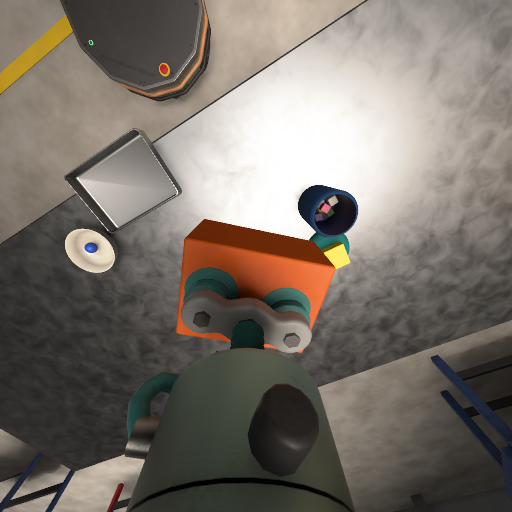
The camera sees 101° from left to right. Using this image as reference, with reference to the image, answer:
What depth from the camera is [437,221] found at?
22.57 inches

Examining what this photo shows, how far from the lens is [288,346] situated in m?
0.11

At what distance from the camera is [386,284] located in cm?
65.0

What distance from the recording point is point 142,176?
51.8cm

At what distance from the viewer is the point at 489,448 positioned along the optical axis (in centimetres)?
171.3

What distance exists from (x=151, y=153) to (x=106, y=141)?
107.7 centimetres

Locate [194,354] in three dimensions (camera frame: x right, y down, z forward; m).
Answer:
(-0.224, 0.358, 0.758)

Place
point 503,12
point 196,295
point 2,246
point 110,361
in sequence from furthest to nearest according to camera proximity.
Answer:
point 110,361 → point 2,246 → point 503,12 → point 196,295

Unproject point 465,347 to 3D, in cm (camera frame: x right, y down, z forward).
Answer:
(193.1, 84.3, 192.0)

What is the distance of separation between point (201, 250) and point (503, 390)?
141.29 inches

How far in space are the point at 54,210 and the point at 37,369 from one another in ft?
2.15

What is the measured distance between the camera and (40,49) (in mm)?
1074

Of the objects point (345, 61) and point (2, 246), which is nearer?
point (345, 61)

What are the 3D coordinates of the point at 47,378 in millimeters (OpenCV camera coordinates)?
(-800, 470, 800)

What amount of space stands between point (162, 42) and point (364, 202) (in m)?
1.07

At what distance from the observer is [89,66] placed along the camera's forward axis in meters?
1.11

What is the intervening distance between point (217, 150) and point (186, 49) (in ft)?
2.51

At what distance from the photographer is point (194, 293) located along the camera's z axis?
107mm

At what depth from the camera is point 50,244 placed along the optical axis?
0.59 metres

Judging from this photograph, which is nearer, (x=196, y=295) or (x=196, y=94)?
(x=196, y=295)

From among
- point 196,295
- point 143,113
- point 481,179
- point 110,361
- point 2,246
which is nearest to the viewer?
point 196,295

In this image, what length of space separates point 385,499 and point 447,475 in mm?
967

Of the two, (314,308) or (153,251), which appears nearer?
(314,308)
